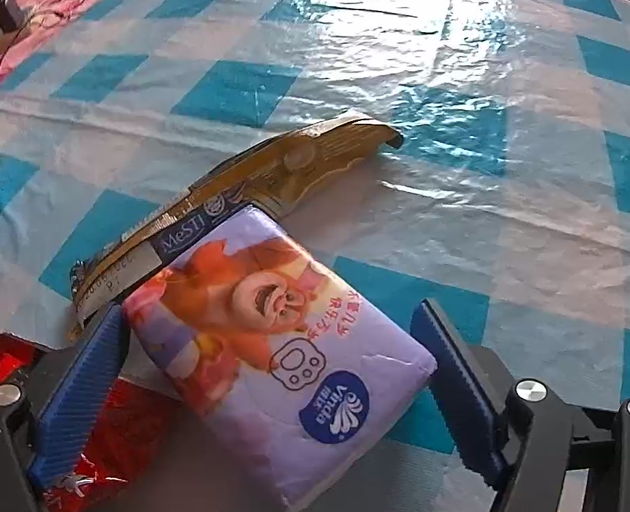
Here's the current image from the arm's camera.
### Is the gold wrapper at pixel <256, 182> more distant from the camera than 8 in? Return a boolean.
False

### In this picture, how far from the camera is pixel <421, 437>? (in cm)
11.4 cm, roughly.

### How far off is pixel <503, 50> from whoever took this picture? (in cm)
Close to 21.9 cm.

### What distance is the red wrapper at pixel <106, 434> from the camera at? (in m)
Maybe 0.104 m.

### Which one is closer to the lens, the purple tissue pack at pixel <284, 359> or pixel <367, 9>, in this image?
It looks like the purple tissue pack at pixel <284, 359> is nearer.

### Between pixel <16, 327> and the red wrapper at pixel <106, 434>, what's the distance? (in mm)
The distance is about 74 mm.

